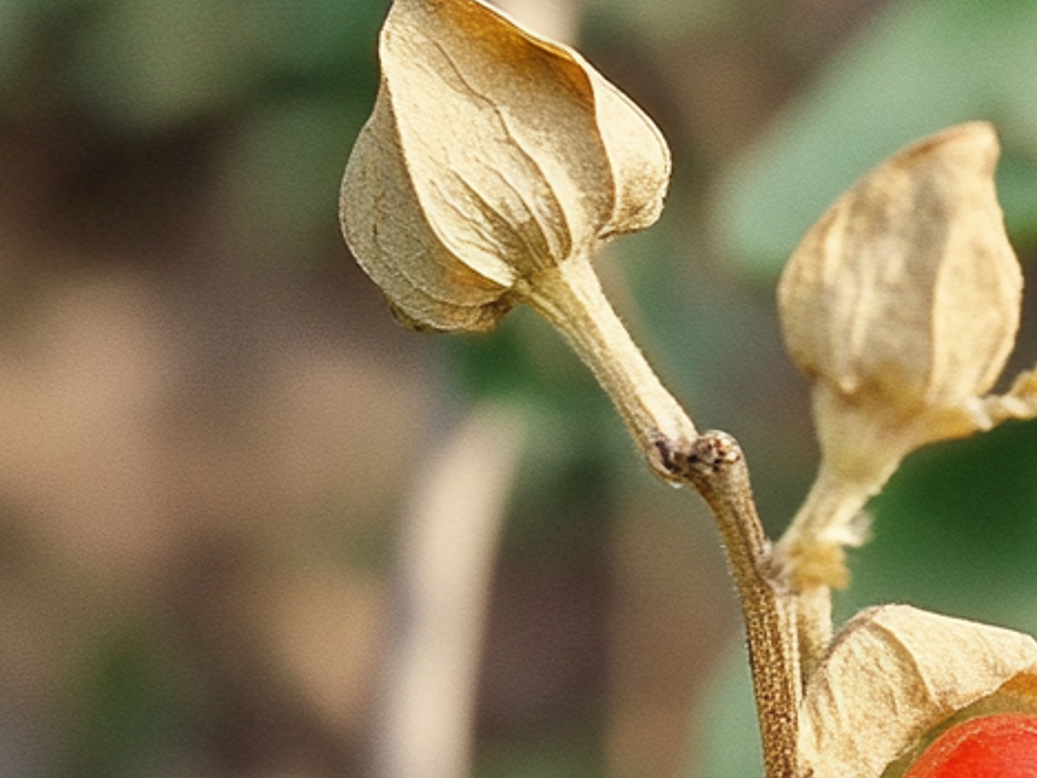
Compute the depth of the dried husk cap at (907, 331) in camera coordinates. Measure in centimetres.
10.7 centimetres

